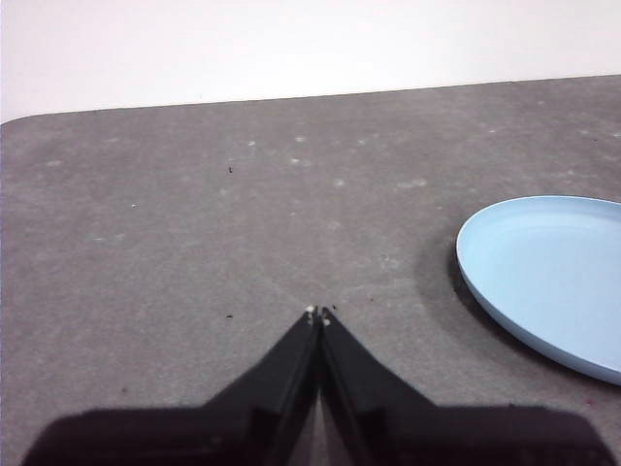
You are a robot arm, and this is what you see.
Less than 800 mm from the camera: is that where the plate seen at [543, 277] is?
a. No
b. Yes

b. Yes

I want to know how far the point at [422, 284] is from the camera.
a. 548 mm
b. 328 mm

b. 328 mm

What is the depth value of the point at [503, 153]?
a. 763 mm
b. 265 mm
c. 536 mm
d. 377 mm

c. 536 mm

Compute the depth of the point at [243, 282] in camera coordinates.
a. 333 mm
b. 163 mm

a. 333 mm

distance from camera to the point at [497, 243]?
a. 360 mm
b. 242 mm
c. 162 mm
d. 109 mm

a. 360 mm

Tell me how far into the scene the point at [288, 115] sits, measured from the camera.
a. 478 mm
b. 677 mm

b. 677 mm

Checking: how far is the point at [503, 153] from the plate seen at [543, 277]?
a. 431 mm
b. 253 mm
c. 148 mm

b. 253 mm

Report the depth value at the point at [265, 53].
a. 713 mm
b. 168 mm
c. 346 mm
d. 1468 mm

a. 713 mm

